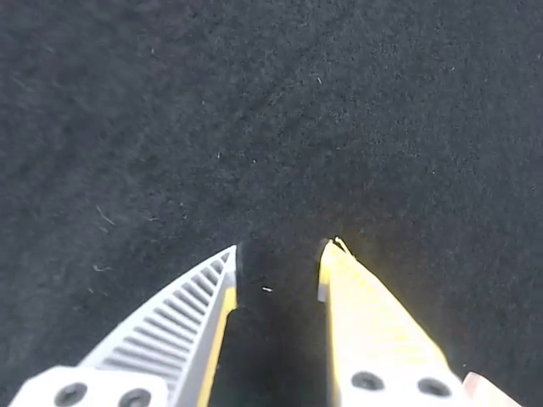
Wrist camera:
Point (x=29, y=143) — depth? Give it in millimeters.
It's roughly 135 mm from the lens.
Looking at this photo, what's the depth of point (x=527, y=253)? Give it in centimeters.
The depth is 19.7 cm.
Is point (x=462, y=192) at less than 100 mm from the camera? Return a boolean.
false
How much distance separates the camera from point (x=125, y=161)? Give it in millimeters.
Roughly 144 mm from the viewpoint.
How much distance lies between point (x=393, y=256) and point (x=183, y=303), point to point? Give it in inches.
It comes to 4.2 in.
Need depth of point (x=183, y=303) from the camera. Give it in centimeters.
Maybe 10.1 cm.
